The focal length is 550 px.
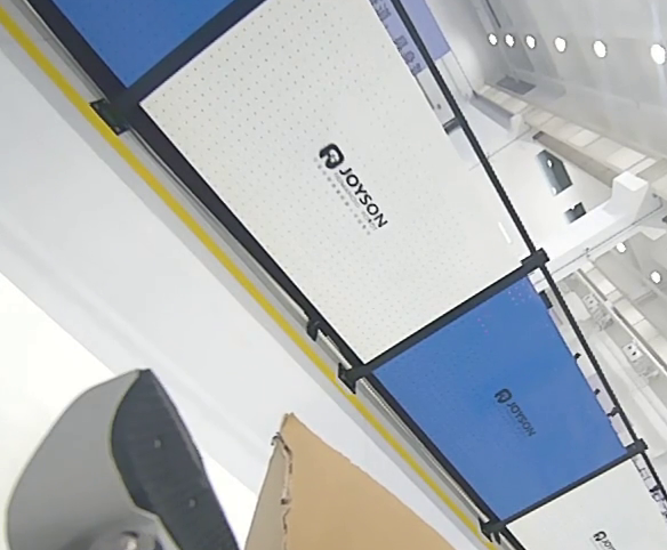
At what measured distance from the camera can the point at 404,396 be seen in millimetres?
2858

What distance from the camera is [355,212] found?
98.81 inches

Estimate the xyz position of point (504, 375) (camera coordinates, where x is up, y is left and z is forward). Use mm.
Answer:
(-518, -894, 2765)

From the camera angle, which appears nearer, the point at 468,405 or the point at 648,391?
the point at 468,405

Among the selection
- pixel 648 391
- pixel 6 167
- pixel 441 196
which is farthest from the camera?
pixel 648 391

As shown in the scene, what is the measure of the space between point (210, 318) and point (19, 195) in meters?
0.68

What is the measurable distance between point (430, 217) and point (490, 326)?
0.64m

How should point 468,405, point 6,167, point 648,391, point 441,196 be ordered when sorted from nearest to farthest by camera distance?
point 6,167 < point 441,196 < point 468,405 < point 648,391

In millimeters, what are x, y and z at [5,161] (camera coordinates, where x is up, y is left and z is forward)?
(296, 883, 1720)

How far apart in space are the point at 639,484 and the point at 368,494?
333.4 cm

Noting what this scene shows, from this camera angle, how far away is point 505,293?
8.490 feet

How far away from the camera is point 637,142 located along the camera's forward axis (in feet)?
24.04

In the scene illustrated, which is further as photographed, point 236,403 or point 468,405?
point 468,405

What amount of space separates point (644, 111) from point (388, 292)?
6.57m

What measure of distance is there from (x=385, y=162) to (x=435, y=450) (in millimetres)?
1599

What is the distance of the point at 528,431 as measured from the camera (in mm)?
2889

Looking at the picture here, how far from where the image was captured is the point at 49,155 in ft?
6.27

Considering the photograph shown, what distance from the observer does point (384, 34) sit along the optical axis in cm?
224.5

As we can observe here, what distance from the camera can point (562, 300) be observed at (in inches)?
101.60

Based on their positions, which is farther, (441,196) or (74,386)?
(441,196)

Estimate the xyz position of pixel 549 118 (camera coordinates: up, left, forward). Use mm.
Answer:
(2218, -3003, 7726)

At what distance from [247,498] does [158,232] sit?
167.5cm

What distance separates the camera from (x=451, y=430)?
2916 millimetres
